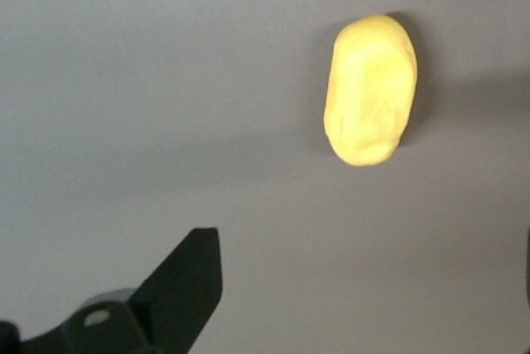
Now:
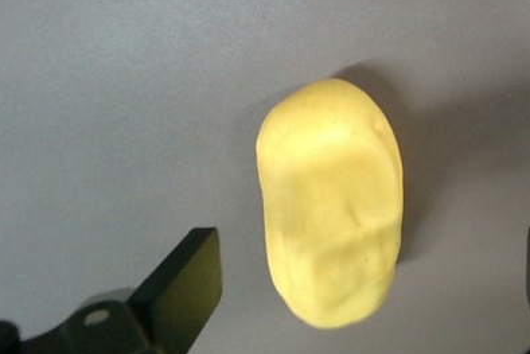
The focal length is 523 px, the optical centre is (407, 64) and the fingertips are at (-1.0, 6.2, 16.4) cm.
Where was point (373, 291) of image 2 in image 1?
[387, 144]
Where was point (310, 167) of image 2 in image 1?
[366, 65]
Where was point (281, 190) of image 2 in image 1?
[344, 73]
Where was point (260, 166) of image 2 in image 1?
[335, 57]
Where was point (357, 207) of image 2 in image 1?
[387, 93]
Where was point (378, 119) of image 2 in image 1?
[410, 45]
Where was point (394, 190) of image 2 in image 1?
[410, 88]
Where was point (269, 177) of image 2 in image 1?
[339, 63]
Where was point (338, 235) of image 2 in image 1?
[373, 106]
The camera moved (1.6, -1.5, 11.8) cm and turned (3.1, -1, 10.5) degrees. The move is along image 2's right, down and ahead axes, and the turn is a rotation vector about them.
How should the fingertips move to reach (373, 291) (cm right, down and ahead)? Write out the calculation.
Match in image 1: (387, 144)
Lens distortion: small
With the camera's turn undone = (387, 144) rotated by (-3.1, 1, -10.5) degrees = (414, 175)
Disparity in y = 175 - 291 = -116 px
Pixels from centre = 175 - 64 = 111 px
Depth = (focal length * move down - pixels from centre * move ahead) / disparity = (523 * (-1.5) - 111 * 11.8) / (-116) = (-784.5 - 1309.8) / (-116) = -2094.3 / (-116) = 18.1 cm
Right of the camera = (x - centre x) * depth / focal length = (373 - 407) * 18.1 / 523 = -1.2 cm
Down from the camera = (y - centre y) * depth / focal length = (291 - 64) * 18.1 / 523 = 7.9 cm
From the fingertips = (right, down, depth) - fingertips = (-1.2, 7.9, 18.1) - (-1.0, 6.2, 16.4) = (-0.2, 1.7, 1.7) cm
Between the fingers? maybe
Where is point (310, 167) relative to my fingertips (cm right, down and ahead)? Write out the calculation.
Match in image 1: (366, 65)
Lens distortion: small
With the camera's turn undone = (366, 65) rotated by (-3.1, 1, -10.5) degrees = (379, 100)
Disparity in x = 379 - 310 = 69 px
Pixels from centre = 379 - 407 = -28 px
Depth = (focal length * move right - pixels from centre * move ahead) / disparity = (523 * 1.6 - (-28) * 11.8) / 69 = (836.8 - (-330.4)) / 69 = 1167.2 / 69 = 16.9 cm
Right of the camera = (x - centre x) * depth / focal length = (310 - 407) * 16.9 / 523 = -3.1 cm
Down from the camera = (y - centre y) * depth / focal length = (167 - 64) * 16.9 / 523 = 3.3 cm
From the fingertips = (right, down, depth) - fingertips = (-3.1, 3.3, 16.9) - (-1.0, 6.2, 16.4) = (-2.1, -2.9, 0.5) cm
Between the fingers? no
